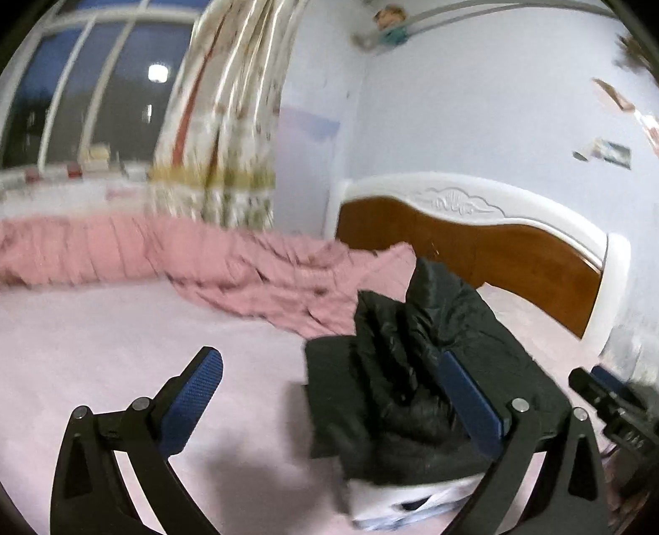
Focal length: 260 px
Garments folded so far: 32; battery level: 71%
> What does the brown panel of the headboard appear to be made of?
It appears to be made of wood.
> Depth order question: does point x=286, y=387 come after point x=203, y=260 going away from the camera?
No.
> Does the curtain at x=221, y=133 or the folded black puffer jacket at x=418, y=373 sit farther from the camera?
The curtain is deeper.
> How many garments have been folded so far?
32 garments
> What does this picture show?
It shows black robot grippers over a bed with a pile of folded dark clothes and a rumpled pink quilt.
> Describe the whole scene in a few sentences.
A bedroom is seen from just above a bed with a pale pink sheet, where a pile of dark clothing sits on top of something white and a pink quilt is bunched along the far side. Behind the bed are a white and brown headboard, a patterned curtain and a window that looks dark outside. Black gripper jaws with blue pads reach in from the bottom of the view.
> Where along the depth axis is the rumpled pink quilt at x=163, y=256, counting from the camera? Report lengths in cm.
Roughly 72.2 cm.
